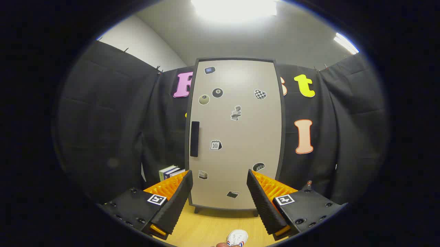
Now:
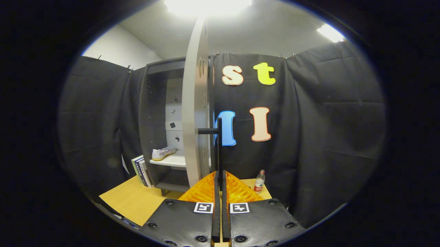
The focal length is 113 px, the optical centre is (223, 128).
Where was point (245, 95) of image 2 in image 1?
[289, 107]
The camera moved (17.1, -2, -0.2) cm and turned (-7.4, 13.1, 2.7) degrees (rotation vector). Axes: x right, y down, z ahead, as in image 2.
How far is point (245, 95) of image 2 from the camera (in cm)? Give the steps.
Same point in image 1: (289, 107)
Lens distortion: too large to triangulate
Depth by eye ~ 88.3 cm
